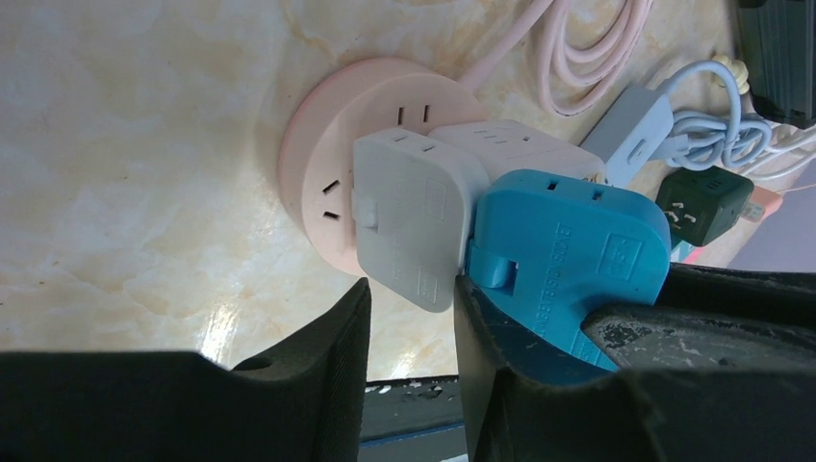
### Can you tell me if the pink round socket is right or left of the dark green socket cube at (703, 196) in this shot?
left

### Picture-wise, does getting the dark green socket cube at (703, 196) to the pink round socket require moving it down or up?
up

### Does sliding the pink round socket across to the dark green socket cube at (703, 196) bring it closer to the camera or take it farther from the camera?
farther

